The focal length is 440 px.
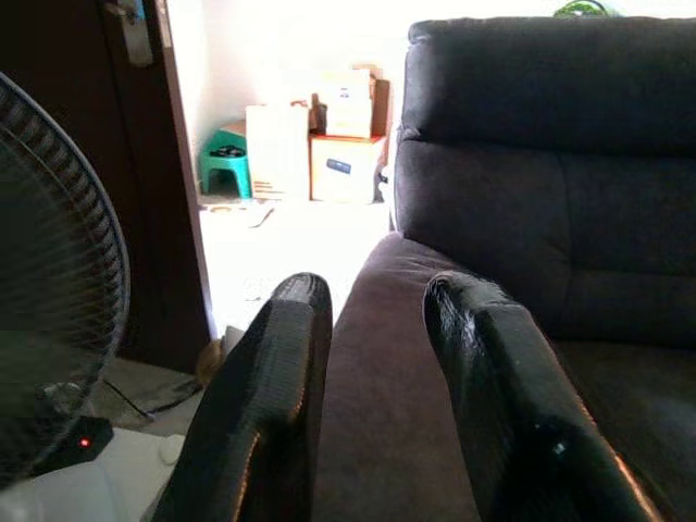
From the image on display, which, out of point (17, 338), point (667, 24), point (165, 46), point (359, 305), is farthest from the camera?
point (165, 46)

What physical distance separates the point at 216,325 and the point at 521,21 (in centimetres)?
98.2

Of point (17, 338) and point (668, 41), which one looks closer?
point (17, 338)

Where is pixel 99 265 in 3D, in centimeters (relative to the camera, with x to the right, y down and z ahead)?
(-18.9, 0.4, 33.1)

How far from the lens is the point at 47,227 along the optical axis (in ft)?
1.01

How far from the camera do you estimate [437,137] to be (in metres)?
0.76

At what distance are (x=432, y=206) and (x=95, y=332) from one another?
1.822 ft

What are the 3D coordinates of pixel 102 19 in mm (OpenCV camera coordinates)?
(-503, -493, 891)

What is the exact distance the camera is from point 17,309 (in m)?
0.31

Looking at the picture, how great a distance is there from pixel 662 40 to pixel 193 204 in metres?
0.96

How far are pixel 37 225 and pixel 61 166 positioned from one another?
44 millimetres

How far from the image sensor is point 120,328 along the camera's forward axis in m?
0.35

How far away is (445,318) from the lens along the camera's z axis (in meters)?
0.09

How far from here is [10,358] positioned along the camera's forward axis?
306 mm

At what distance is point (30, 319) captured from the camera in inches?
12.34

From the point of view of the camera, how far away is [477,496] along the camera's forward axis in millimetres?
72

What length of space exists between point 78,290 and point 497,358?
345 millimetres

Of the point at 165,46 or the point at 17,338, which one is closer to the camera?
the point at 17,338

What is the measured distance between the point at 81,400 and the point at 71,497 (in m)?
0.29

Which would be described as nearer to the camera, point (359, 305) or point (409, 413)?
point (409, 413)

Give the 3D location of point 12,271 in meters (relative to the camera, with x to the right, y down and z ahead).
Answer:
(-0.233, 0.007, 0.302)

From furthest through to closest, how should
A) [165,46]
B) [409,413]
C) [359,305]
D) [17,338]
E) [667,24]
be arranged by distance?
[165,46], [667,24], [359,305], [409,413], [17,338]

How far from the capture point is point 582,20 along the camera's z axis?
72.6 cm
